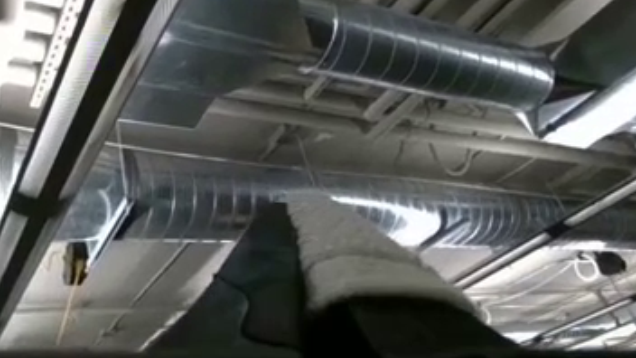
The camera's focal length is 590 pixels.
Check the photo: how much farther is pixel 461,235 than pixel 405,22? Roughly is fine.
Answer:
182 cm
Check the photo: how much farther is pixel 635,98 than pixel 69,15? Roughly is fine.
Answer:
97 cm
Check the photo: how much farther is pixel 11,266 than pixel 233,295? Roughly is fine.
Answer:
216 cm
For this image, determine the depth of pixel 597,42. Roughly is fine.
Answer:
290 cm
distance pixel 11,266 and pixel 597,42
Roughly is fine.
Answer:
280 cm
